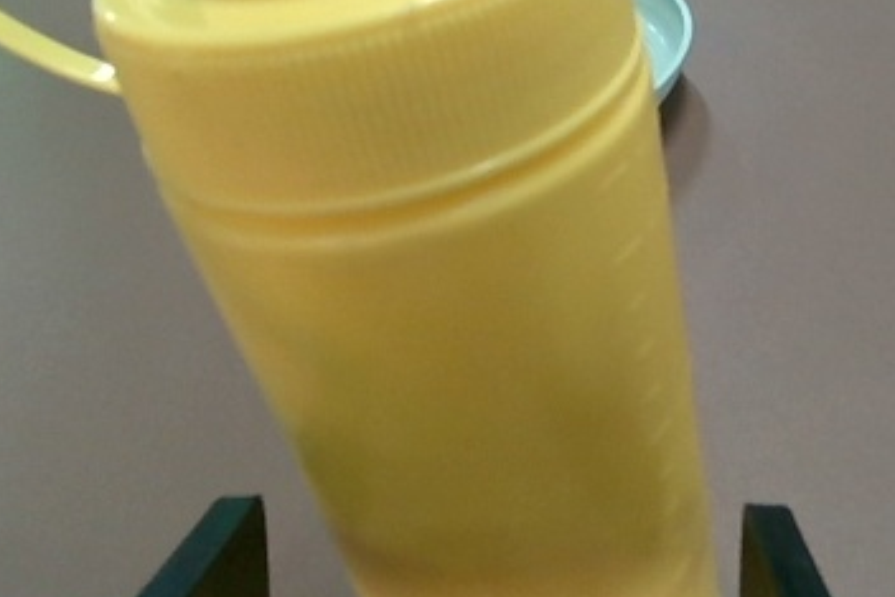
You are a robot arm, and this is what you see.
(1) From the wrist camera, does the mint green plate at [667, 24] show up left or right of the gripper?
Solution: right
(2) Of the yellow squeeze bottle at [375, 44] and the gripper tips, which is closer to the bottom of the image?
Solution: the gripper tips
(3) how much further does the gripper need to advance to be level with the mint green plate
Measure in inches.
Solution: 10.4
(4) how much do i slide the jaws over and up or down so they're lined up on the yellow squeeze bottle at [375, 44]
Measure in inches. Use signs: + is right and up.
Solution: (-0.3, 3.2)
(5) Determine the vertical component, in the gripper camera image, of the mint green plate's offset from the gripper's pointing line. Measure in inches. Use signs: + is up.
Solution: 3.8
